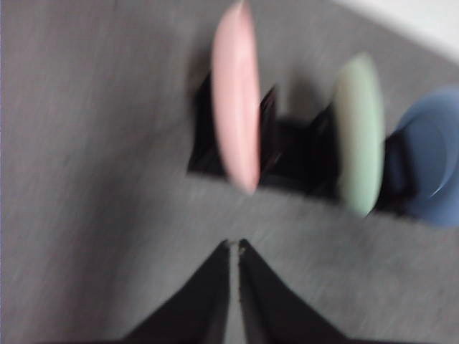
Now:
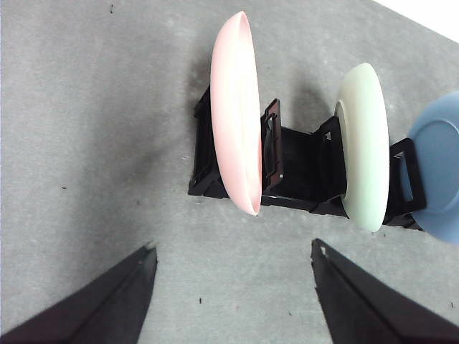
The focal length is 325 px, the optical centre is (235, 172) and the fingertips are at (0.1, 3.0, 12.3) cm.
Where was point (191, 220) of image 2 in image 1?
[190, 197]
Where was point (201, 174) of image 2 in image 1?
[201, 151]
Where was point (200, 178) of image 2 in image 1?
[200, 155]
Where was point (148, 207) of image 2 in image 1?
[148, 184]
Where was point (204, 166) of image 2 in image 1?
[203, 144]
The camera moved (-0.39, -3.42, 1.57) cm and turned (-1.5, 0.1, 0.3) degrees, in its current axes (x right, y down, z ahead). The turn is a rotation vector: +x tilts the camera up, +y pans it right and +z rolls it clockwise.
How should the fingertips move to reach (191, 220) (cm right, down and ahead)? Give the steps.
Match in image 1: (190, 197)
Lens distortion: small
Without the rotation = (190, 197) rotated by (1.5, -0.1, -0.3) degrees = (190, 189)
Parallax in y = 189 - 220 = -31 px
Pixels from centre = 189 - 172 = 17 px
Depth = (focal length × move down - pixels from centre × move ahead) / parallax = (325 × (-3.42) - 17 × 1.57) / (-31) = (-1111.5 - 26.69) / (-31) = -1138.19 / (-31) = 36.7 cm
Right of the camera = (x - centre x) × depth / focal length = (191 - 235) × 36.7 / 325 = -5.0 cm
Down from the camera = (y - centre y) × depth / focal length = (220 - 172) × 36.7 / 325 = 5.4 cm
From the fingertips = (right, down, depth) - fingertips = (-5.0, 5.4, 36.7) - (0.1, 3.0, 12.3) = (-5.1, 2.4, 24.4) cm
Would the fingertips close on that exact spot? no
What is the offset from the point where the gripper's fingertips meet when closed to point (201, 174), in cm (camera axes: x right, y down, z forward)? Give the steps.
Match in image 1: (201, 151)
Lens distortion: small
Without the rotation = (201, 151) rotated by (1.5, -0.1, -0.3) degrees = (200, 143)
Parallax in y = 143 - 174 = -31 px
Pixels from centre = 143 - 172 = -29 px
Depth = (focal length × move down - pixels from centre × move ahead) / parallax = (325 × (-3.42) - (-29) × 1.57) / (-31) = (-1111.5 - (-45.53)) / (-31) = -1065.97 / (-31) = 34.4 cm
Right of the camera = (x - centre x) × depth / focal length = (201 - 235) × 34.4 / 325 = -3.6 cm
Down from the camera = (y - centre y) × depth / focal length = (174 - 172) × 34.4 / 325 = 0.2 cm
From the fingertips = (right, down, depth) - fingertips = (-3.6, 0.2, 34.4) - (0.1, 3.0, 12.3) = (-3.7, -2.8, 22.1) cm
Would the fingertips close on that exact spot? no
